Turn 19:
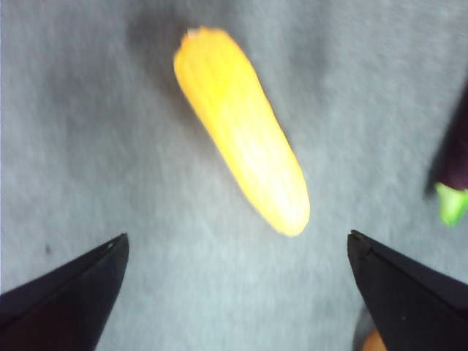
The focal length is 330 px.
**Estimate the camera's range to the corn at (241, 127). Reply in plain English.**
The z-distance from the camera to the corn at (241, 127) is 18.6 centimetres.

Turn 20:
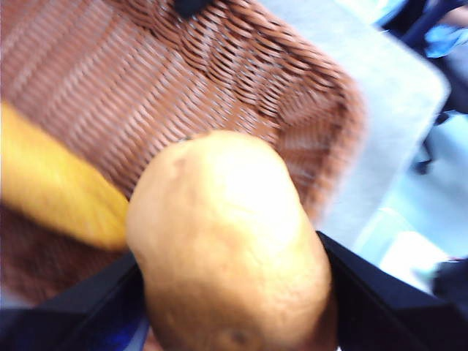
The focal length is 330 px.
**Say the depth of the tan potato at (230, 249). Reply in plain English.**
The tan potato at (230, 249) has a depth from the camera of 8.4 centimetres.

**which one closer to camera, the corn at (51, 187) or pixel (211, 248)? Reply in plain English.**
In the comparison between the corn at (51, 187) and pixel (211, 248), the closer to the camera is pixel (211, 248).

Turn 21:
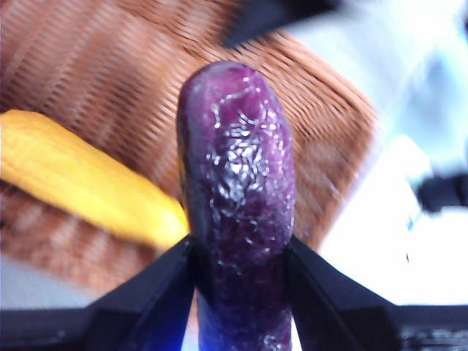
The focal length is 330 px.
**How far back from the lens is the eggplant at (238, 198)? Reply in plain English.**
The eggplant at (238, 198) appears at a camera distance of 9.4 centimetres.

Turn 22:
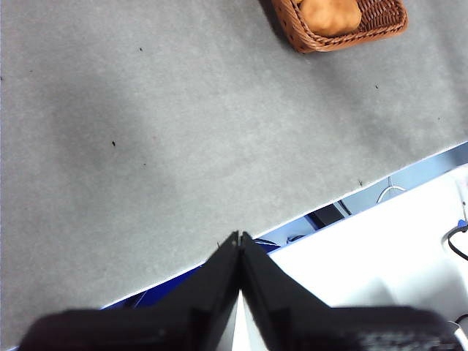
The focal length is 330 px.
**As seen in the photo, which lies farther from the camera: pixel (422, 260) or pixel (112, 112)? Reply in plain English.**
Looking at pixel (422, 260) and pixel (112, 112), the one further back is pixel (422, 260).

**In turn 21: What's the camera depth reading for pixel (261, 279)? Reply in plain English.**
The camera's distance to pixel (261, 279) comes out to 10.1 centimetres.

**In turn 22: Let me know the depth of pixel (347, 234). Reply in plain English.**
The scene depth at pixel (347, 234) is 43.1 centimetres.

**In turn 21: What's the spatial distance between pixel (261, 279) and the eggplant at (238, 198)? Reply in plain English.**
Taking depth into account, pixel (261, 279) and the eggplant at (238, 198) are 2.7 centimetres apart.

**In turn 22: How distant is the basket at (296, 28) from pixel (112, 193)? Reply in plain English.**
Going straight from pixel (112, 193) to the basket at (296, 28) covers 29.1 centimetres.

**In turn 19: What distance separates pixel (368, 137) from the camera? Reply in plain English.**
Pixel (368, 137) is at a depth of 24.9 centimetres.

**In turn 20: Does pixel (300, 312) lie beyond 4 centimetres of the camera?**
yes

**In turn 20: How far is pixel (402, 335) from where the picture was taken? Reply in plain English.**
Pixel (402, 335) sits 8.6 centimetres from the camera.

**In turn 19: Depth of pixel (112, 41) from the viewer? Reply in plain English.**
In camera coordinates, pixel (112, 41) has a depth of 20.0 centimetres.

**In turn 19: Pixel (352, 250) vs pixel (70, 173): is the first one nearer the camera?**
yes

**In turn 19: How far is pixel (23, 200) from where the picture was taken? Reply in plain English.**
The distance from the camera to pixel (23, 200) is 20.0 centimetres.

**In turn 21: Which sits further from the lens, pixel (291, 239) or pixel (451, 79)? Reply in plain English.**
As for pixel (451, 79) and pixel (291, 239), the farther away is pixel (451, 79).

